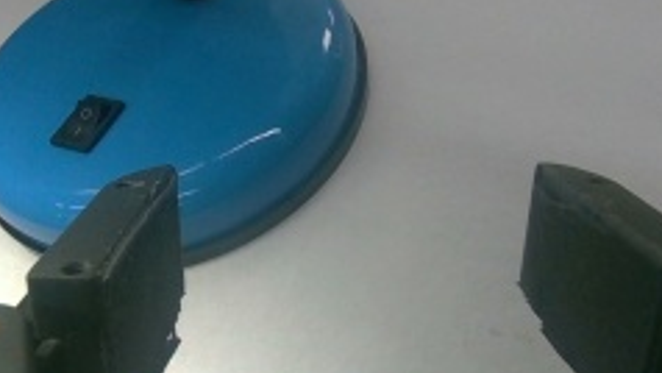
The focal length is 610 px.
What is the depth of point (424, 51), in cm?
21.2
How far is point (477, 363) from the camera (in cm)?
14.7
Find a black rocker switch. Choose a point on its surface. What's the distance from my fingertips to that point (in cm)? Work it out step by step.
Where the fingertips would meet: at (358, 249), depth ≈ 11.2 cm
Black rocker switch: at (90, 121), depth ≈ 18.3 cm
Ahead = object depth - fingertip depth = 18.3 - 11.2 = 7.1 cm
Right of the fingertips ≈ -7.6 cm
Down from the fingertips ≈ -3.5 cm
Straight-line distance = √(ahead² + right² + down²) = √(7.1² + (-7.6)² + (-3.5)²) = 11.0 cm
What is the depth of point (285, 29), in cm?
19.6
